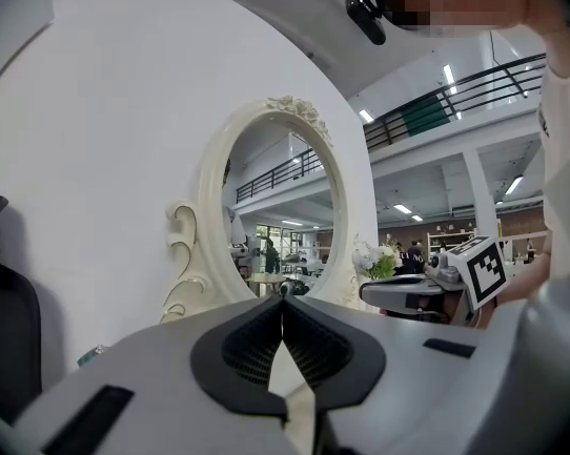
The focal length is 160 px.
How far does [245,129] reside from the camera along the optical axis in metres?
0.334

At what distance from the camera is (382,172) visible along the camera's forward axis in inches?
98.34

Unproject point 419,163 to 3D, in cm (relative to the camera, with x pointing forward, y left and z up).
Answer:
(189.3, -205.3, 93.2)

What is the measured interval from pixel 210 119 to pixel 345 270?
0.608 metres

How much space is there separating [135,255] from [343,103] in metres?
1.259

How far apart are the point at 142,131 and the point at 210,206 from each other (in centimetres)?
20.4

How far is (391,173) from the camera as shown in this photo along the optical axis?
2.373 m

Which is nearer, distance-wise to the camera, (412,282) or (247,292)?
(412,282)

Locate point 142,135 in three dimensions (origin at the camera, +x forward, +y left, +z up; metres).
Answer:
(0.204, 0.267, 0.168)

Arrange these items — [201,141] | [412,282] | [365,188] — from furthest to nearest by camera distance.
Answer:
1. [365,188]
2. [201,141]
3. [412,282]

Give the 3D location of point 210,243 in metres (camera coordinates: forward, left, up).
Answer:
(0.266, 0.131, -0.030)

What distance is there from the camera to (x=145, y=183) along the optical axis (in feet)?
0.701

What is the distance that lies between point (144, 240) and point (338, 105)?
1077mm

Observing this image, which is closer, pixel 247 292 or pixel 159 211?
pixel 159 211

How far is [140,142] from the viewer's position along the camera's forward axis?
0.203 m

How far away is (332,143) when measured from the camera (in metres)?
0.546

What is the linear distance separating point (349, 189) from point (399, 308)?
52.5cm

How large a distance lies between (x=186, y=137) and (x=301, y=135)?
15.52 inches

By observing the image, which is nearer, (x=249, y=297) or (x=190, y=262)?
(x=190, y=262)

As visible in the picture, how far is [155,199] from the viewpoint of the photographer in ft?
0.737

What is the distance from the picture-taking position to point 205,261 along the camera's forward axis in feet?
0.862

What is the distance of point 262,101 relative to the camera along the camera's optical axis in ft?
1.195

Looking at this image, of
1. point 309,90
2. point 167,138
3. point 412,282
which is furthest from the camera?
point 309,90
